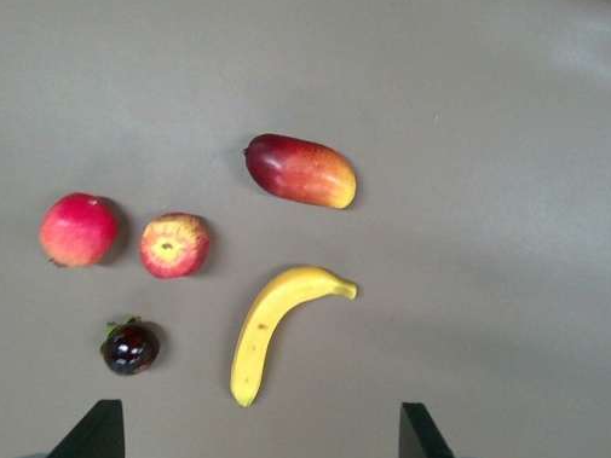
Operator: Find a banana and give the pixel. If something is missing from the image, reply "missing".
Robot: 259,326
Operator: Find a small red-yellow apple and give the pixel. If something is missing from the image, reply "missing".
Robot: 174,245
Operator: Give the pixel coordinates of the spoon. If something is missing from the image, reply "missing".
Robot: missing
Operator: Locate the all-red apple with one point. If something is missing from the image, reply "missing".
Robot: 78,230
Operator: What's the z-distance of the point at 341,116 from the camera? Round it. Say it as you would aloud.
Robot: fifty-two centimetres
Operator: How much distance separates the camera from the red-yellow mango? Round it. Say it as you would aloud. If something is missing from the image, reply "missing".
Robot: forty-eight centimetres
